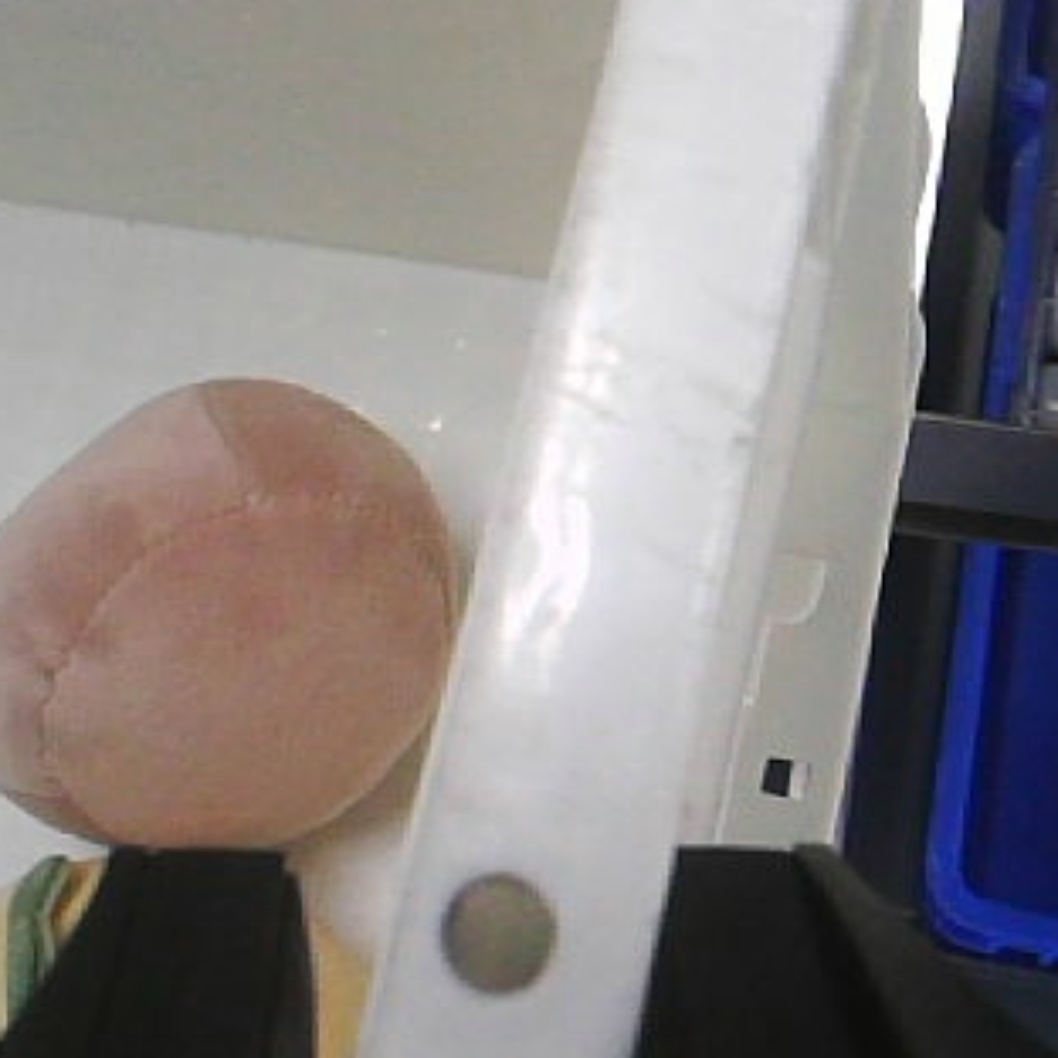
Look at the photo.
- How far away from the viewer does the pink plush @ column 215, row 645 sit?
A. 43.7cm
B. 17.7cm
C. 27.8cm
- C
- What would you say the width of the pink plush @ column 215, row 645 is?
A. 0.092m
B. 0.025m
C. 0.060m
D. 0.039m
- A
